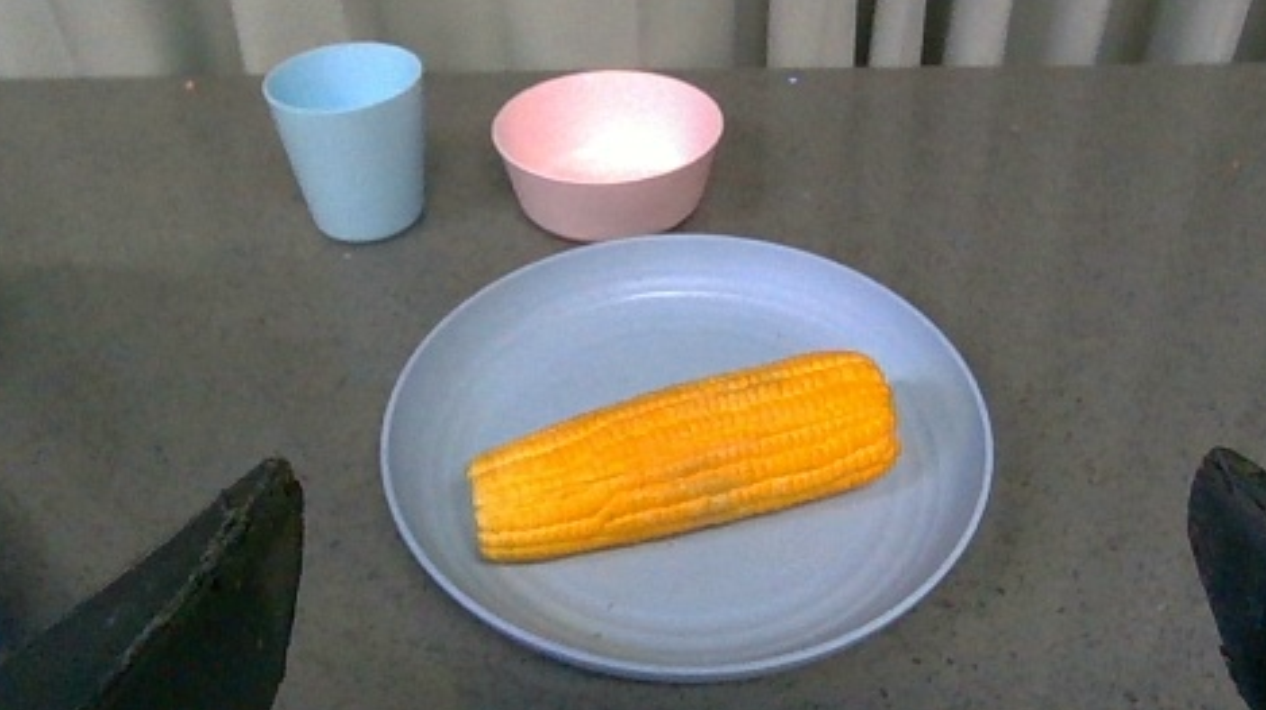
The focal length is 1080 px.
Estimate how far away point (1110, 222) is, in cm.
56.3
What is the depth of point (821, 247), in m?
0.55
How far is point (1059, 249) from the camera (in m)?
0.54
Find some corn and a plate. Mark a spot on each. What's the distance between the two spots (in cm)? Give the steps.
Corn: pixel (781, 433), depth ≈ 37.1 cm
Plate: pixel (595, 325), depth ≈ 47.7 cm
Offset in the image plane ≈ 7.6 cm
Depth offset = 47.7 − 37.1 = 10.6 cm
Straight-line distance = √(offset in the image plane² + depth offset²) = √(7.6² + 10.6²) = 13.0 cm
